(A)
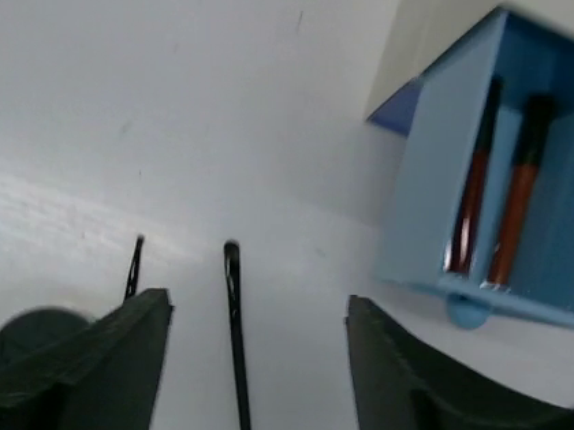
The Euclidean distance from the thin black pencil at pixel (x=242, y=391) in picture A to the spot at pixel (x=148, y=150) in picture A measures 0.157 meters.
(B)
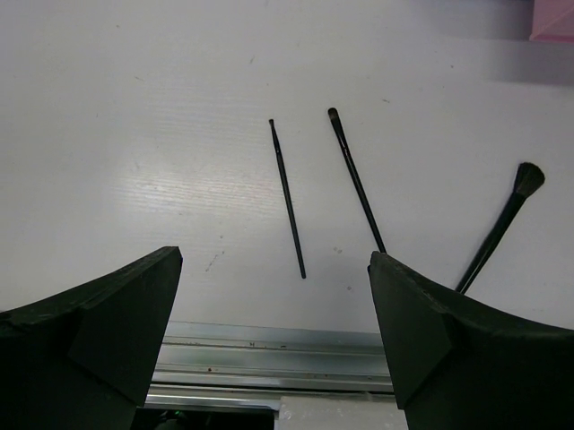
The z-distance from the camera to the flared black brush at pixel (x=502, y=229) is 0.355 meters.
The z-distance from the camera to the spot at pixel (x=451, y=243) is 0.359 meters.
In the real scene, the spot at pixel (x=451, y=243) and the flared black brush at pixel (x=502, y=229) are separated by 0.053 meters, point to point.
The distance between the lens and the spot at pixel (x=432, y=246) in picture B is 0.359 meters.
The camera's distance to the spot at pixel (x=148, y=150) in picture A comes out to 0.329 meters.
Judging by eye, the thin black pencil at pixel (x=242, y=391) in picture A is 0.319 meters from the camera.
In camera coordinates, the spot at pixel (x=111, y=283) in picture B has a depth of 0.100 meters.
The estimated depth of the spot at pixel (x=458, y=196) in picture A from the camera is 0.200 meters.
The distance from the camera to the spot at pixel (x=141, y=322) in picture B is 0.112 meters.
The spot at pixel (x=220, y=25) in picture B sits 0.355 meters from the camera.
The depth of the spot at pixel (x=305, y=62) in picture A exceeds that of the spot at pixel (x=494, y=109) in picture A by 0.089 meters.
